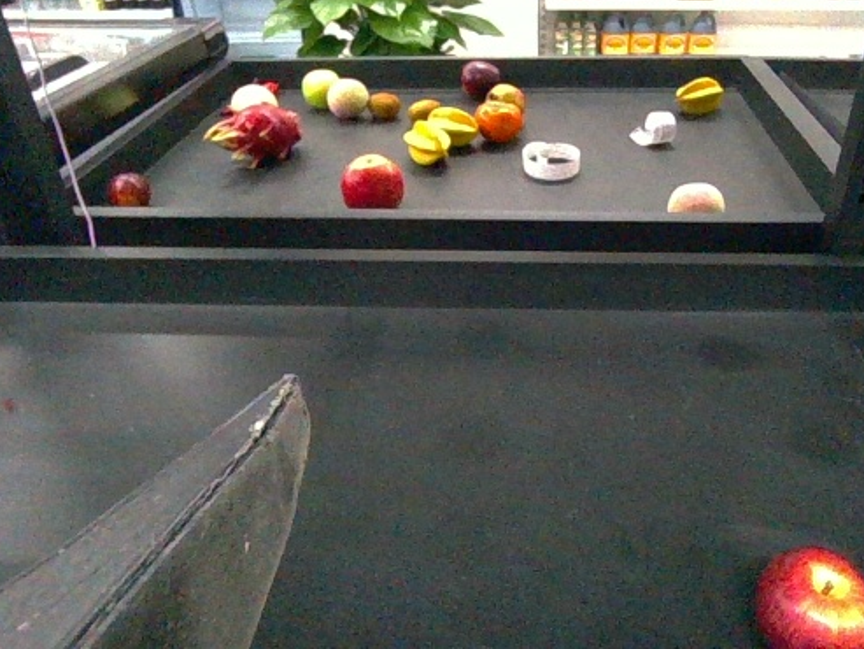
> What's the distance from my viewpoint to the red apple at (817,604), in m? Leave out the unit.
0.465
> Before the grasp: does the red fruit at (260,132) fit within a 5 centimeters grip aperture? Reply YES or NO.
NO
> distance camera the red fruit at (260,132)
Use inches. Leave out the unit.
45.3
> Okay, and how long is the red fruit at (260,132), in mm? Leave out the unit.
131
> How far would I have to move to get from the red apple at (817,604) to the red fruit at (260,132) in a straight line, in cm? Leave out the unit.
102.0
